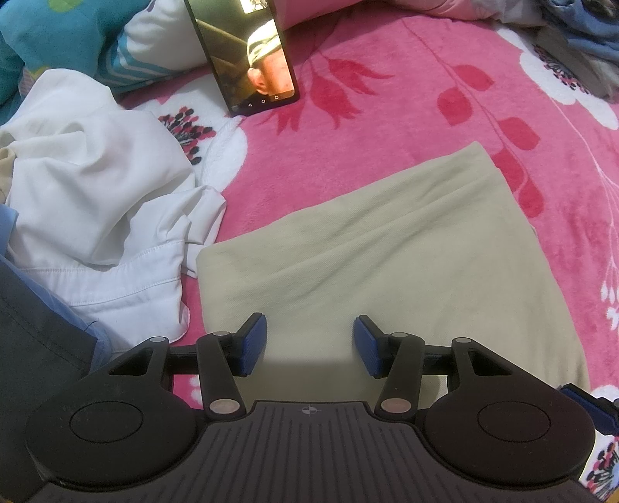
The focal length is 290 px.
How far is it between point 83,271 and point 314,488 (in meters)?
0.240

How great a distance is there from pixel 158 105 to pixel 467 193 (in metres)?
0.349

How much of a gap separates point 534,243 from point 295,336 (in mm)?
172

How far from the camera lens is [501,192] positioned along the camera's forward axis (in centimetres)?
16.6

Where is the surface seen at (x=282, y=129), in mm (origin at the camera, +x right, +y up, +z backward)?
(-25, 113, -251)

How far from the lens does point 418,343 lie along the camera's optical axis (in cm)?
9.1

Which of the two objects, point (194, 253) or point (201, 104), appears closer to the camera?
point (194, 253)

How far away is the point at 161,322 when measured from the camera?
187mm

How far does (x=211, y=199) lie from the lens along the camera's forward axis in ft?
0.710

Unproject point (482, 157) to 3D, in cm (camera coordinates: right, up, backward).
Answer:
(12.6, 6.8, -17.3)

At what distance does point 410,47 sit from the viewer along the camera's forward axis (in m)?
0.265

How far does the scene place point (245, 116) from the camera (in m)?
0.268

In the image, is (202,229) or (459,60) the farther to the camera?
(459,60)

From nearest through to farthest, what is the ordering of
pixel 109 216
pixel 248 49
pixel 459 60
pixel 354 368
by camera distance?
1. pixel 354 368
2. pixel 109 216
3. pixel 248 49
4. pixel 459 60

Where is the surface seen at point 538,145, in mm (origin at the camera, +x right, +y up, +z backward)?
(230, 106, -205)

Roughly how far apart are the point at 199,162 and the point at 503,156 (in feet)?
0.933

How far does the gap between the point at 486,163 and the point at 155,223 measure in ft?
0.816

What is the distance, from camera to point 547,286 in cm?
14.3

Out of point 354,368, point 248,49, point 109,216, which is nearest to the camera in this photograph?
point 354,368

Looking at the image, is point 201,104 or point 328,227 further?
point 201,104

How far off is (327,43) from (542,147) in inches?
10.64

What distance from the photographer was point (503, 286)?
14.8cm

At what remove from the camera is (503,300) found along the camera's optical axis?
14.5 cm
